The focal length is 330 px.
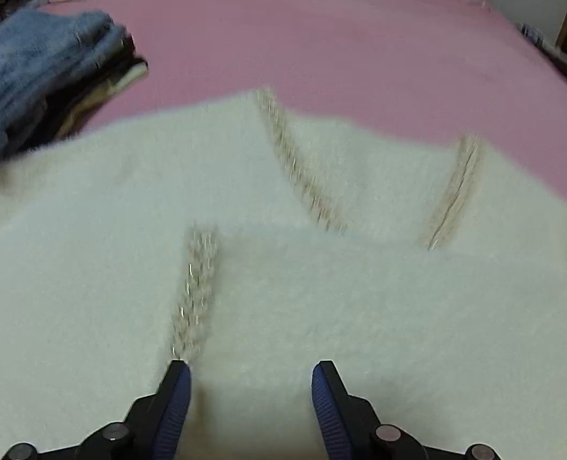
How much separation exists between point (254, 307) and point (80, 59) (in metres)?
0.29

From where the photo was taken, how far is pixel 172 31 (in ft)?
1.38

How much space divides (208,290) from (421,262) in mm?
117

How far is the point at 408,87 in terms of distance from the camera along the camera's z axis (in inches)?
12.92

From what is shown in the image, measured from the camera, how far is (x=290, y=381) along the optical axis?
0.436ft

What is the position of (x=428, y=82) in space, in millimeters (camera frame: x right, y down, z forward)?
(174, -181, 344)

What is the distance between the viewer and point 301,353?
142mm

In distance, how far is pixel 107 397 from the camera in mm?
118

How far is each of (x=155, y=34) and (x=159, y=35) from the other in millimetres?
11

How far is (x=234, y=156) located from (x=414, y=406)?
18.1 cm

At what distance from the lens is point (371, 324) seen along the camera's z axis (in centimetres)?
15.2

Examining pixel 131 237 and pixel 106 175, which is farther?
pixel 106 175

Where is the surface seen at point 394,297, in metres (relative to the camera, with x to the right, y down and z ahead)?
(0.058, 0.033, 0.162)

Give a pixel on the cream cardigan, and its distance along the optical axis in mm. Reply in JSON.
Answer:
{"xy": [44, 298], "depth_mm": 143}

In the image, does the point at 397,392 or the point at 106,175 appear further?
the point at 106,175

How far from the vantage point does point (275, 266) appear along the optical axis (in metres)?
0.17

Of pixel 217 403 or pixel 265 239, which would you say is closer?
pixel 217 403

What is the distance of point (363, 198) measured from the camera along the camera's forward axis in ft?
0.67
